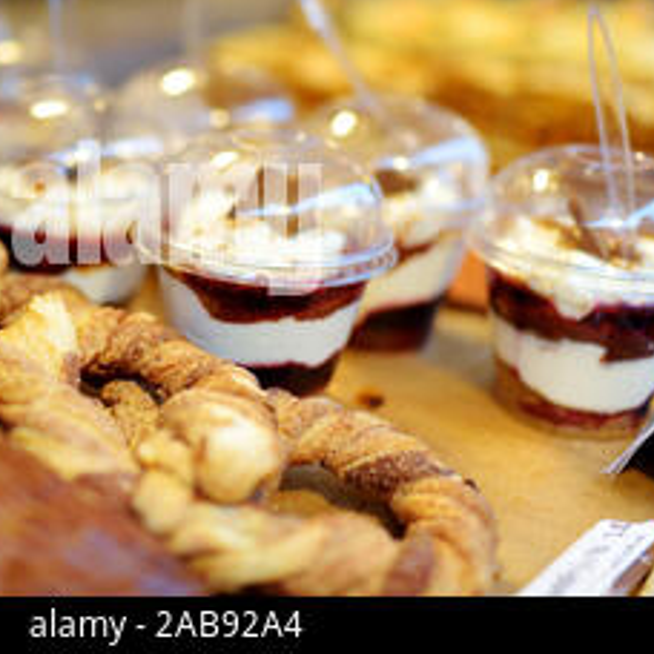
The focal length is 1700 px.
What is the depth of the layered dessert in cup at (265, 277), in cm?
59.8
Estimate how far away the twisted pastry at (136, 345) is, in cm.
51.3
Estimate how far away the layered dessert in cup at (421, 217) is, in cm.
66.6
